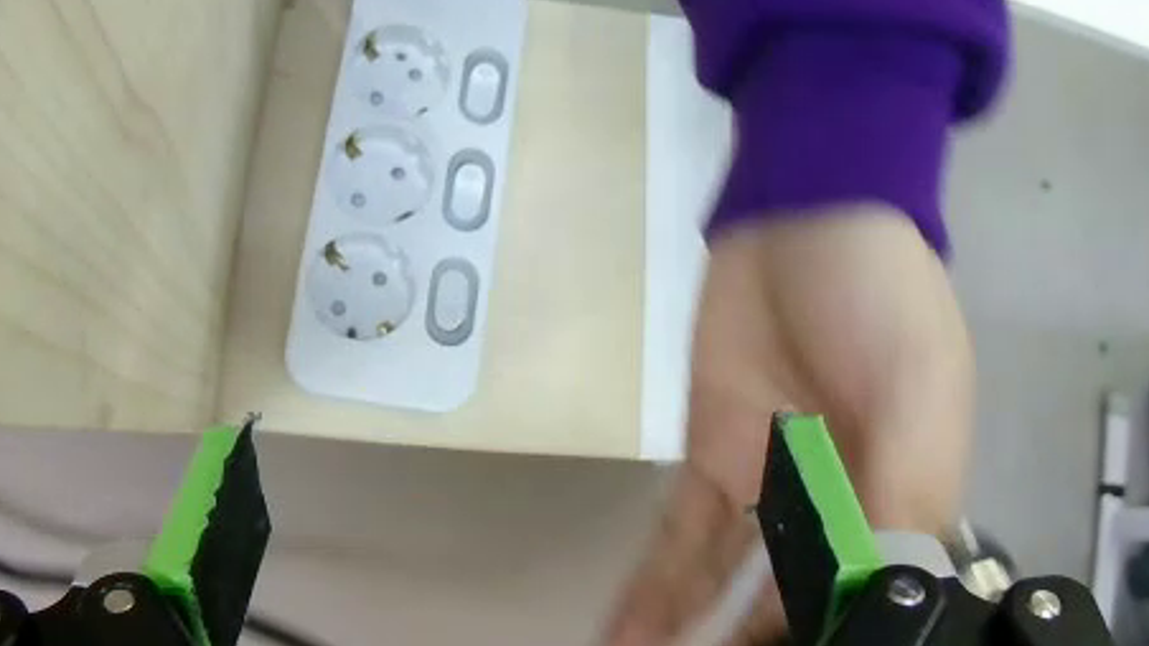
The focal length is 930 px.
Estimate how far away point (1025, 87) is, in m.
1.675
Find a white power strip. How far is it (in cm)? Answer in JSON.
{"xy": [395, 283], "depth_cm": 33.1}
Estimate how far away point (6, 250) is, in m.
0.108
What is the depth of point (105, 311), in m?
0.166
